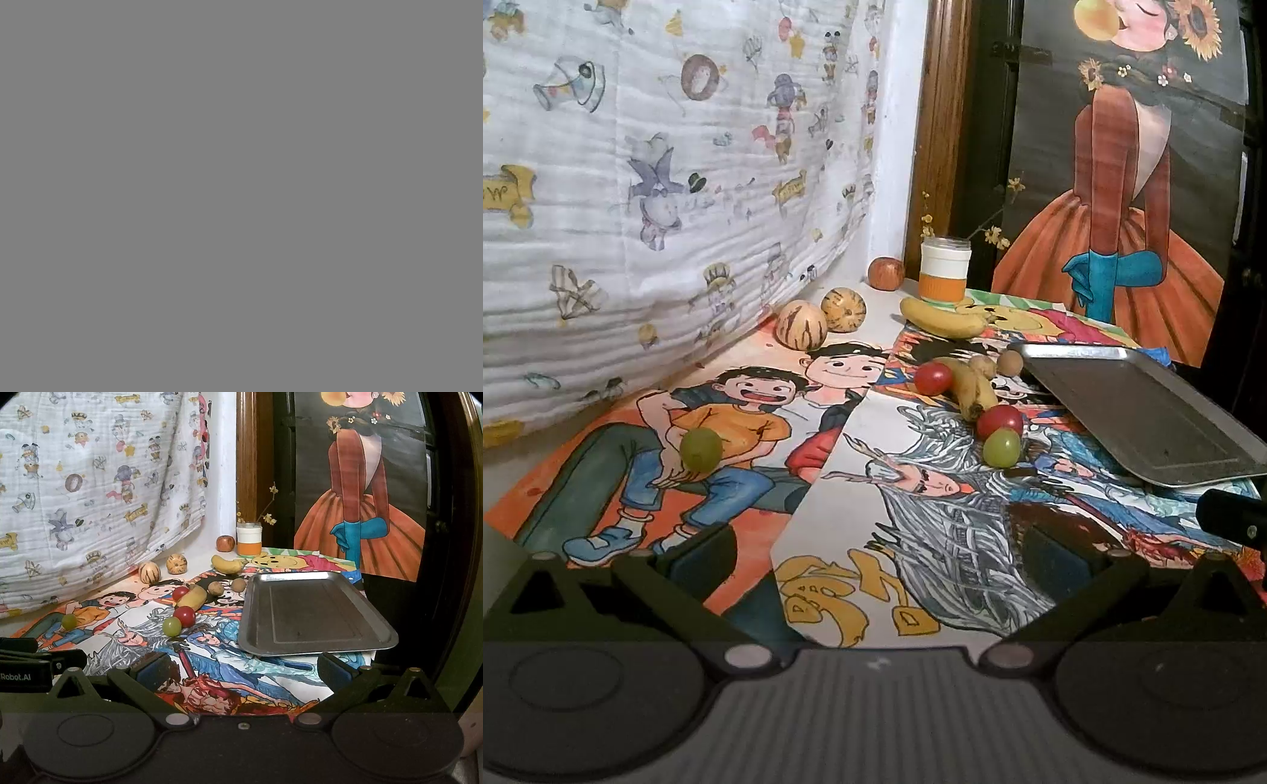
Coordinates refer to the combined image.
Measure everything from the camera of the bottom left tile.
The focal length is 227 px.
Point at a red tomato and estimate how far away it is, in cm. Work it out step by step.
Location: (184, 616)
Opposite edges: (178, 607), (193, 625)
Size in pixels = √((193 - 178)² + (625 - 607)²) = 23 px
Physical size ≈ 3.2 cm
Depth = focal length · physical size / size in pixels = 227 · 3.2 / 23 = 31.6 cm
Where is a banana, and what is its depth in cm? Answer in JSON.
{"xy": [192, 596], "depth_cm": 34.2}
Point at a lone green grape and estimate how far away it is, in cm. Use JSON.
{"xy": [69, 620], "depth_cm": 27.4}
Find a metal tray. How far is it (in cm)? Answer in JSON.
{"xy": [308, 612], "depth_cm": 34.5}
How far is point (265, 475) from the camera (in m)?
0.787
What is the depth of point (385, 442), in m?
0.627
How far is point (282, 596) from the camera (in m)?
0.407
